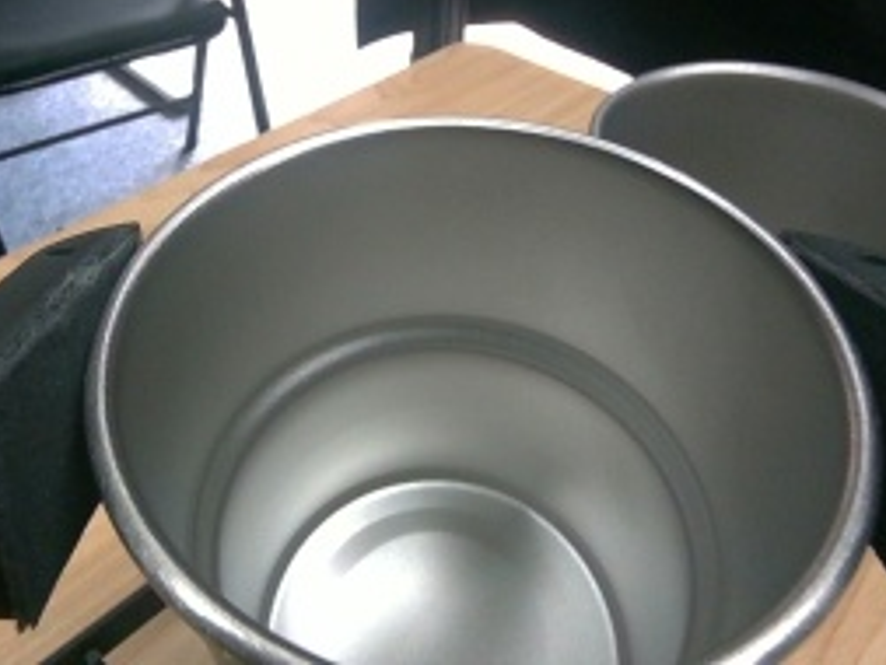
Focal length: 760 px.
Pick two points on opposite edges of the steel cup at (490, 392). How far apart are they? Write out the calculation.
Physical size ≈ 7.1 cm
Edges: (85, 392), (866, 392)
Size in the image = 866 - 85 = 781 px
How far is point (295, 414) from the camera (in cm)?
10.4
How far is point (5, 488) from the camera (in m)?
0.065
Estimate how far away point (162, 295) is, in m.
0.081
